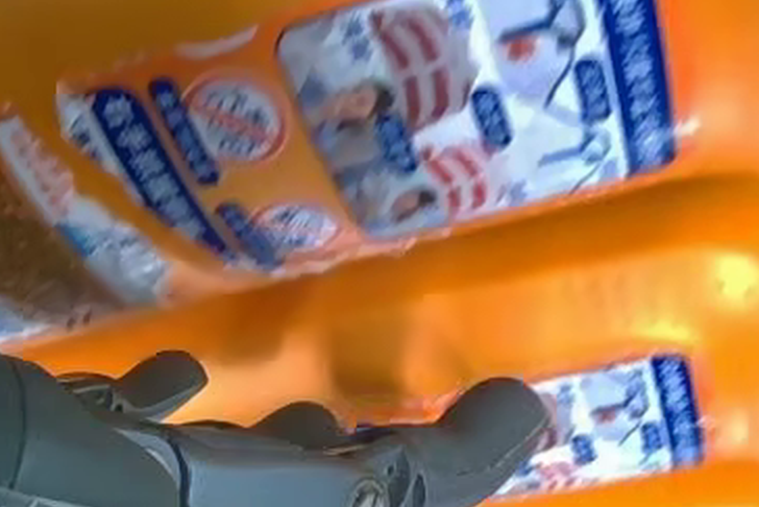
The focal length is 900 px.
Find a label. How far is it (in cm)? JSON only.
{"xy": [322, 136], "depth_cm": 13.7}
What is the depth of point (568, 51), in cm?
12.6
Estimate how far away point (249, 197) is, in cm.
14.6
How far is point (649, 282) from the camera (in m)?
0.181
